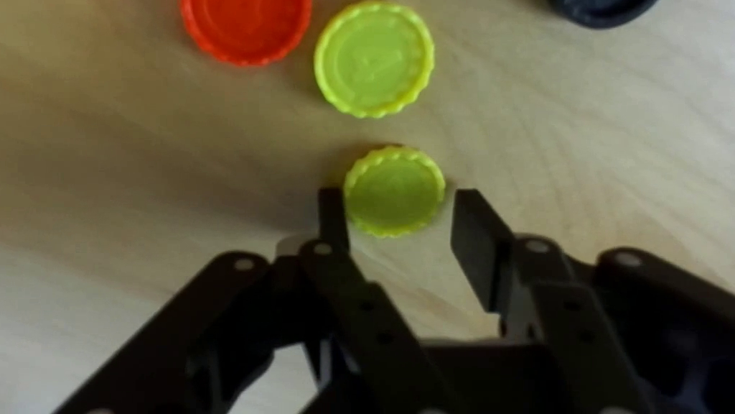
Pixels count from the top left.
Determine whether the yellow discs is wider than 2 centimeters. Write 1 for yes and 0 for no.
1
